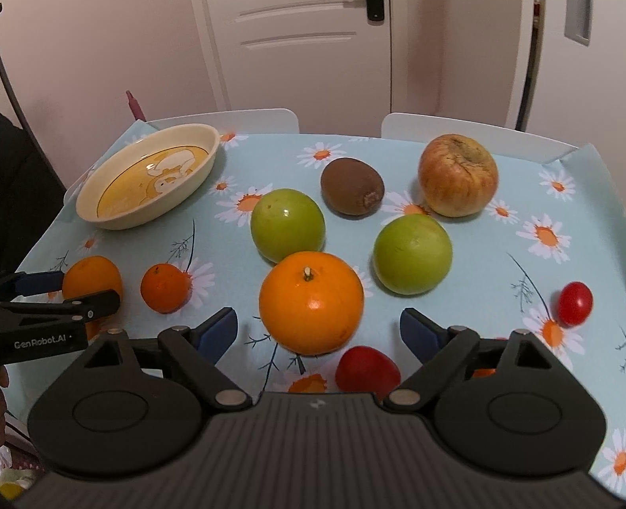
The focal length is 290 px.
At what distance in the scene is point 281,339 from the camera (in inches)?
6.14

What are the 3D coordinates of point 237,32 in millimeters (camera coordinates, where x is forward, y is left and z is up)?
(962, 323, 933)

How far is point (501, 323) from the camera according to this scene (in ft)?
0.556

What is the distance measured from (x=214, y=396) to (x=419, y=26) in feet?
3.926

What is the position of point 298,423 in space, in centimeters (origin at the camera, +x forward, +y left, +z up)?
(5.1, 0.3, -3.3)

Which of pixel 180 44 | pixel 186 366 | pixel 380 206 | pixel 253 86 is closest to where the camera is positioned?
pixel 186 366

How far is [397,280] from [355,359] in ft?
0.191

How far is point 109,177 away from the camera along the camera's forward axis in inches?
13.14

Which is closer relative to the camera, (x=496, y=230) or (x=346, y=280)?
(x=346, y=280)

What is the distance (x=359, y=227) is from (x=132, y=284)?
0.206 meters

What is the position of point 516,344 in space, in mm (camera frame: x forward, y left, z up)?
(74, -64, -29)

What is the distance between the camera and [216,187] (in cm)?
30.6

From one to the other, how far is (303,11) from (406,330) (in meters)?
1.203

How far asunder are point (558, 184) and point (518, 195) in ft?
0.263

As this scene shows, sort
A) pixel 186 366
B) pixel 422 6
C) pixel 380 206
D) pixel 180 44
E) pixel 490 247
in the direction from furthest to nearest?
pixel 180 44 → pixel 422 6 → pixel 380 206 → pixel 490 247 → pixel 186 366

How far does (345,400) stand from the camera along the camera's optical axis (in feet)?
0.191

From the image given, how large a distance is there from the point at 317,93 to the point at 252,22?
0.428 metres

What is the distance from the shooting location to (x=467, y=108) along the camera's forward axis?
553 millimetres

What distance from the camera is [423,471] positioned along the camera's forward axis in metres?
0.037

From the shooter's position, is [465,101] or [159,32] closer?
[465,101]

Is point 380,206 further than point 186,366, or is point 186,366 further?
point 380,206

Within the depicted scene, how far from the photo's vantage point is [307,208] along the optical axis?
19.7 centimetres

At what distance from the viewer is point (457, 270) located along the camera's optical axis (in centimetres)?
20.3
